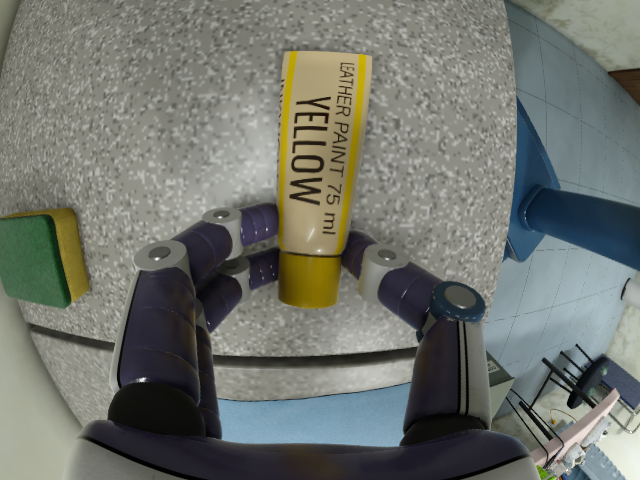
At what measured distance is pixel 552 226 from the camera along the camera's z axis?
2.011ft

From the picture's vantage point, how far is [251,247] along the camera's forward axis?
15.8cm

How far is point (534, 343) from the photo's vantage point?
135.1 centimetres

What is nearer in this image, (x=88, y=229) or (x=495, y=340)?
(x=88, y=229)

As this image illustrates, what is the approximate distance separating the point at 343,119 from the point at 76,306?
9.37 inches

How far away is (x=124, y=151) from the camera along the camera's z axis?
0.434 feet

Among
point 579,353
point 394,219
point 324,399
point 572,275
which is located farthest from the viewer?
point 579,353

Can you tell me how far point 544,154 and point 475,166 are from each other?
1.049 metres

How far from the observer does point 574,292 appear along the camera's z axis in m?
1.294

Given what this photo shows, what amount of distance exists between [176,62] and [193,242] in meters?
0.122

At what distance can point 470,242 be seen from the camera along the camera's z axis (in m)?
0.173

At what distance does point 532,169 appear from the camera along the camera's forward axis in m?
0.727

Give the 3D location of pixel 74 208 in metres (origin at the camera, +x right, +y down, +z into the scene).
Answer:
(-0.173, -0.022, 0.136)

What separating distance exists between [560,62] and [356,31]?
175.8 centimetres

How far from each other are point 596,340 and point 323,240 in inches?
130.12

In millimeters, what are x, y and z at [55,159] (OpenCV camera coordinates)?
(-191, -58, 124)

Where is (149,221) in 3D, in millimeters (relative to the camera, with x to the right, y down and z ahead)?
(-106, -11, 146)

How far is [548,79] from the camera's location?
89.1cm

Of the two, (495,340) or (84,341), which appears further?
(495,340)

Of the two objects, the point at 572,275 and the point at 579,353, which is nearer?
the point at 572,275

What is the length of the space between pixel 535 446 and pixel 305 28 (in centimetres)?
258.6

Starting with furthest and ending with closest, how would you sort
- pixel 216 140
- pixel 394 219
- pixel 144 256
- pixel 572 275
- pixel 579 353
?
pixel 579 353 → pixel 572 275 → pixel 394 219 → pixel 216 140 → pixel 144 256

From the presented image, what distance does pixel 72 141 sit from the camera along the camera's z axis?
4.86 inches
